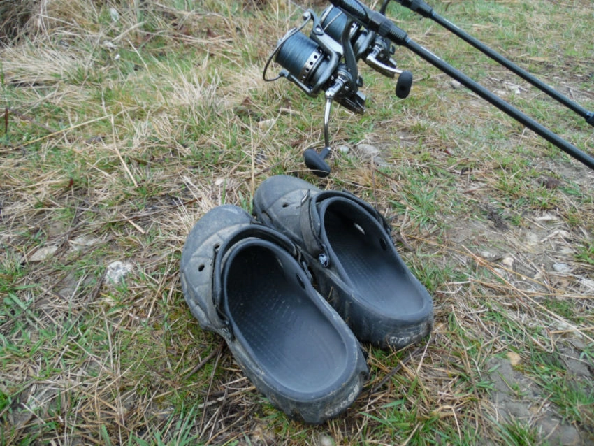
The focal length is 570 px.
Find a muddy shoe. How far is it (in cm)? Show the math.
Pixel: (270, 316)
Endpoints: (199, 219), (342, 410)
Span in the image = sqrt((342 - 199)**2 + (410 - 219)**2) = 239 px
True span ~ 25.0 cm
Distance = focal length * true span / span in the image = 570 * 25.0 / 239 = 59.6 cm
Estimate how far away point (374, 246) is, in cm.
67.4
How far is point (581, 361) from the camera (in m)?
0.626
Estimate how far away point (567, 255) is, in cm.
75.4
